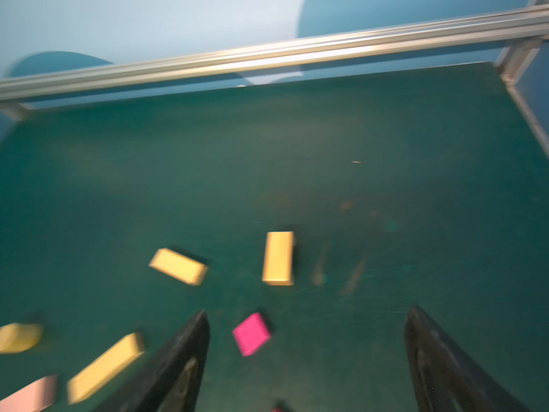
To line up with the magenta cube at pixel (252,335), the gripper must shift left.
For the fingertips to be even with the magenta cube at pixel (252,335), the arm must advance 11 cm.
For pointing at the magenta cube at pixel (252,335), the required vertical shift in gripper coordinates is down.
